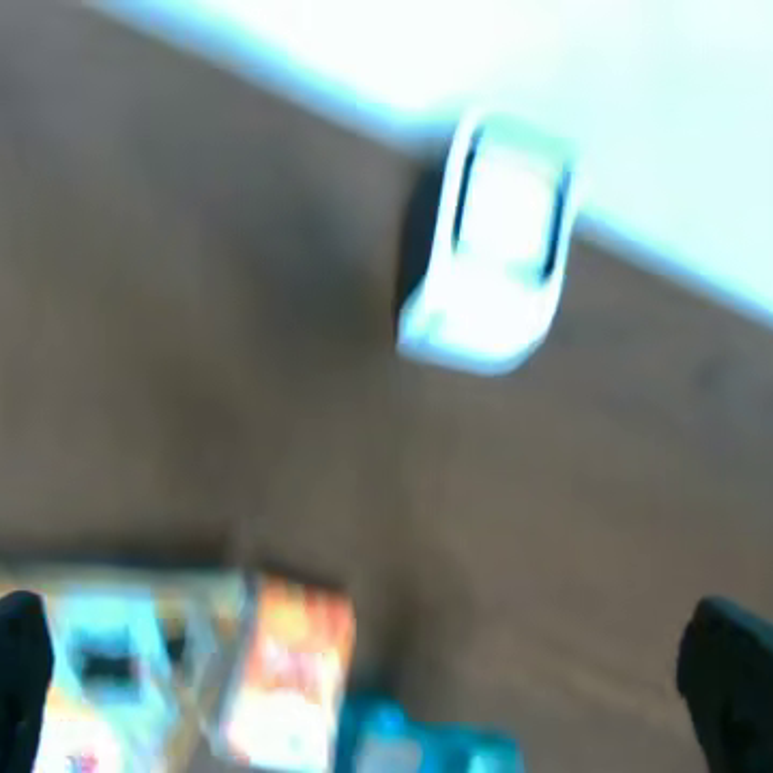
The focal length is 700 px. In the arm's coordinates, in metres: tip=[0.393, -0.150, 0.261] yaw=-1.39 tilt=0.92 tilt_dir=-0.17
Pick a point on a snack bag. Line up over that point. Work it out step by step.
Snack bag: at (78, 643)
Where the gripper would land: (132, 657)
Error right in the image ≈ -0.021 m
Error up in the image ≈ 0.005 m
Image right, in the arm's axes = (cos(yaw), sin(yaw)) = (cos(-1.39), sin(-1.39)) = (0.180, -0.984)
Image up, in the arm's axes = (-sin(yaw), cos(yaw)) = (0.984, 0.180)
Move = error right × image right + error up × image up = -0.021 × (0.180, -0.984) + 0.005 × (0.984, 0.180) = (0.001, 0.022) m
Target = tip + move = (0.393, -0.150) + (0.001, 0.022) = (0.394, -0.128) m
Distance to move = √(0.001² + 0.022²) = 0.022 m
Lined up before moving (within 0.02 m)? 0.022 ≥ 0.02, so no
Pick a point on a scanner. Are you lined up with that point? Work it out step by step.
Scanner: at (492, 243)
Where the gripper would land: (132, 657)
Error right in the image ≈ 0.172 m
Error up in the image ≈ 0.230 m
Image right, in the arm's axes = (cos(yaw), sin(yaw)) = (cos(-1.39), sin(-1.39)) = (0.180, -0.984)
Image up, in the arm's axes = (-sin(yaw), cos(yaw)) = (0.984, 0.180)
Move = error right × image right + error up × image up = 0.172 × (0.180, -0.984) + 0.230 × (0.984, 0.180) = (0.257, -0.128) m
Target = tip + move = (0.393, -0.150) + (0.257, -0.128) = (0.650, -0.278) m
Distance to move = √(0.257² + (-0.128)²) = 0.287 m
Lined up (within 0.02 m)? 0.287 ≥ 0.02, so no
